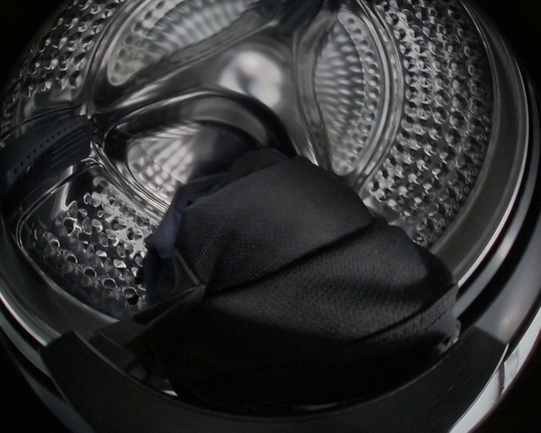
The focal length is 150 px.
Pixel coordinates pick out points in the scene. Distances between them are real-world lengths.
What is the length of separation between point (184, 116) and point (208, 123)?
0.104 ft

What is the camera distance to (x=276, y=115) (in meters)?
0.161

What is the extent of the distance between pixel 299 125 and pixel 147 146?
210mm

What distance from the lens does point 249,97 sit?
142 mm

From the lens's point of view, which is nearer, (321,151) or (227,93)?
(227,93)

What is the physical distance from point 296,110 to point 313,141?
53 millimetres

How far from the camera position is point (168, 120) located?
0.139 metres

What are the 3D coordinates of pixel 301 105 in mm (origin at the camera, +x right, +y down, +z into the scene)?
(39, -136, 150)

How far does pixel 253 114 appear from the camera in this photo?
15.6cm

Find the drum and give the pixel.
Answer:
[439, 141]

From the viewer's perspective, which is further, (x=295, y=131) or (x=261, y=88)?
(x=295, y=131)

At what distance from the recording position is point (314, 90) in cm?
13.8

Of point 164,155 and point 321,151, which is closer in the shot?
point 164,155

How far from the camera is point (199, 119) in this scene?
147 millimetres

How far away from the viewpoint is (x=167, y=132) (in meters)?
0.148

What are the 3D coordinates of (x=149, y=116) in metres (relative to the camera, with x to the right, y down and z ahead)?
(-0.153, -0.127, 0.129)

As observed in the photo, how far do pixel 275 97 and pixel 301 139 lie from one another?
0.219 feet

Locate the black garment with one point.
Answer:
(293,253)

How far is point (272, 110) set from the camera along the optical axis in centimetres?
15.5
